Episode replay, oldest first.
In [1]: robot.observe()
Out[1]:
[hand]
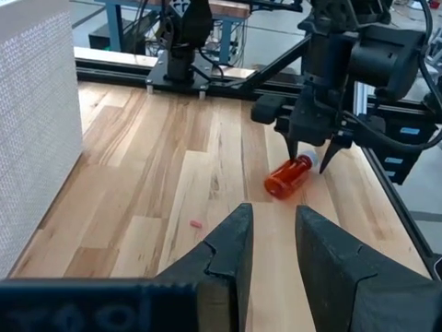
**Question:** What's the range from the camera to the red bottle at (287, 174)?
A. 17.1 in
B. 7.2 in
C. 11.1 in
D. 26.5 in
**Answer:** A

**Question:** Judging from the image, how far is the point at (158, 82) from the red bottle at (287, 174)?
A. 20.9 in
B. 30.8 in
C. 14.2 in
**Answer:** C

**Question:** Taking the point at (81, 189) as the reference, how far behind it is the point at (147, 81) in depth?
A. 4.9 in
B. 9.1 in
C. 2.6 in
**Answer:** B

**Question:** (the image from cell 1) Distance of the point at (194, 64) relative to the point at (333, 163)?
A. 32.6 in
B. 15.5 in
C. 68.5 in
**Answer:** B

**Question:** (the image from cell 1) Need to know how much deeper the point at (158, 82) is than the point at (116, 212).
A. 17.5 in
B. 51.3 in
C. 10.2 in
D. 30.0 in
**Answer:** C

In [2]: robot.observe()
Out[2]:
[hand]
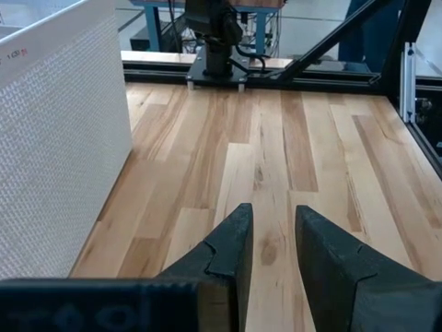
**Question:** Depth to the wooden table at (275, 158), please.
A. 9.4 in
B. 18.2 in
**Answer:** B

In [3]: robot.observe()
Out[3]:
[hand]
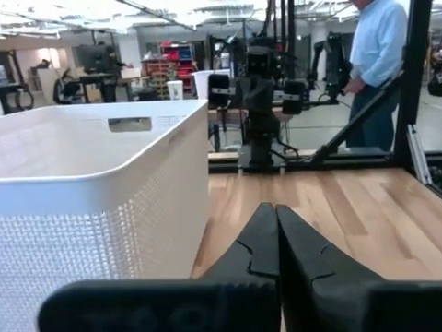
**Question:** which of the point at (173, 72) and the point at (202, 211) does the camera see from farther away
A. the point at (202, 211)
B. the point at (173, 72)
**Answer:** B

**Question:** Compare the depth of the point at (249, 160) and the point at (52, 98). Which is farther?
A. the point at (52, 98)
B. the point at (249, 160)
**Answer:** A

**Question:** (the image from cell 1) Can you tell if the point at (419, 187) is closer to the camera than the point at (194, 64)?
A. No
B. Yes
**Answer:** A

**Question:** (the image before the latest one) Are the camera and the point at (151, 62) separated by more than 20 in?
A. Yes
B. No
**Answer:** A

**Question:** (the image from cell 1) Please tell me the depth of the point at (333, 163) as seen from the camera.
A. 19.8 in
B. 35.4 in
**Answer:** A

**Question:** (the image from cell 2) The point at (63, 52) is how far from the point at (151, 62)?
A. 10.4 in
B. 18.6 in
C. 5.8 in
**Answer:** B

